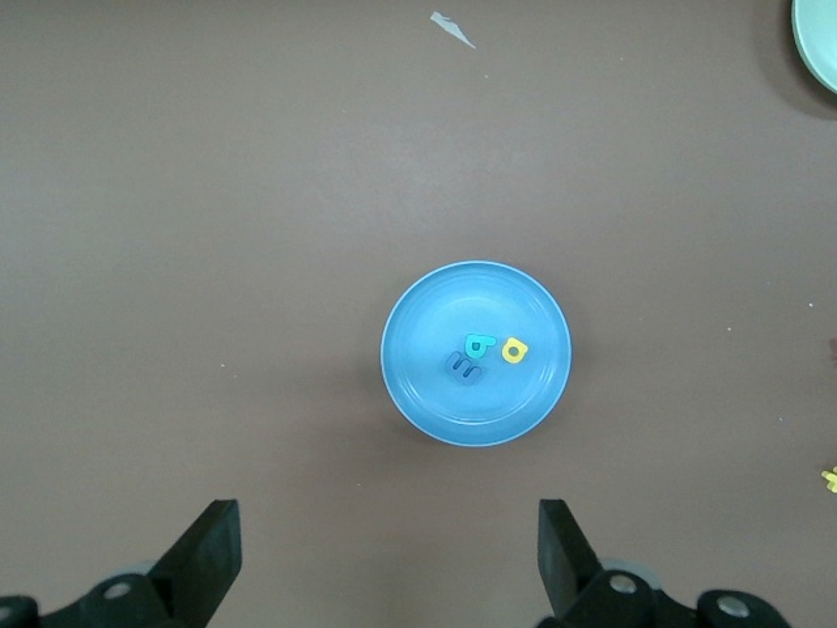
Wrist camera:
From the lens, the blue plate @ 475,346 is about 54.4 cm away.
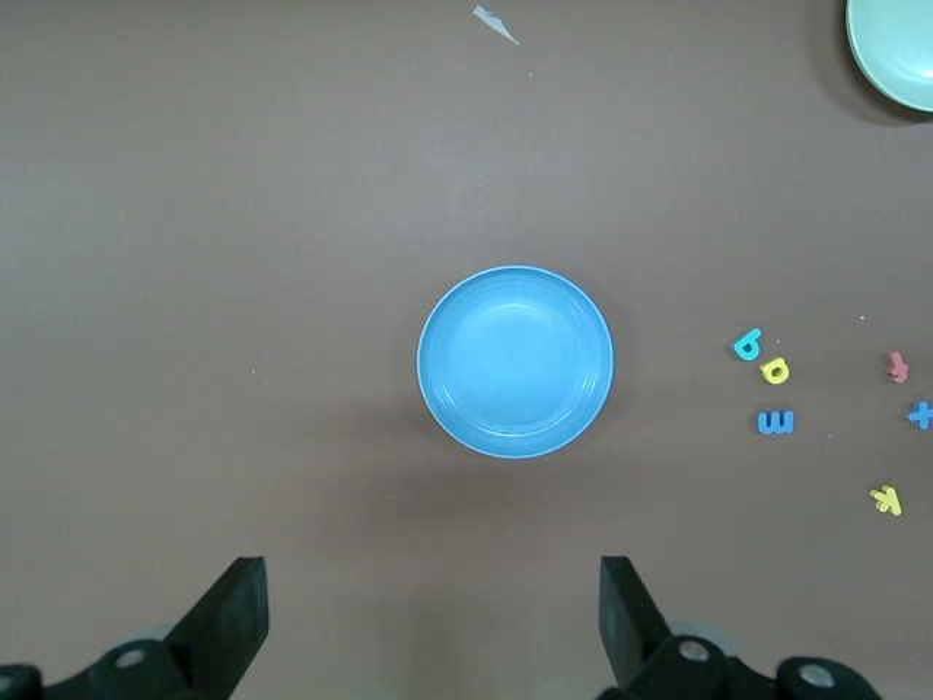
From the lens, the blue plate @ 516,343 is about 58.7 cm away.
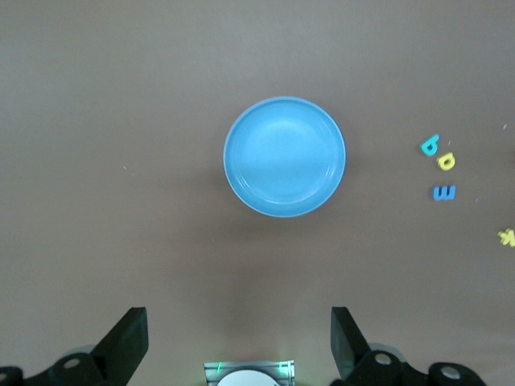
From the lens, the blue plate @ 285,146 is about 52.0 cm away.
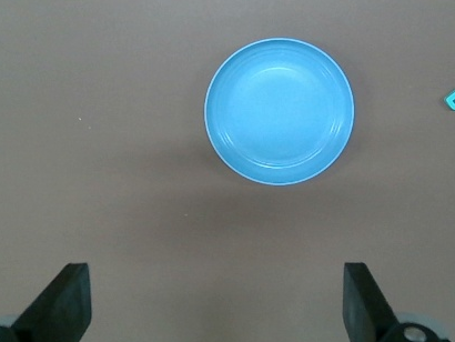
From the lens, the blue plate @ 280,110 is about 58.9 cm away.
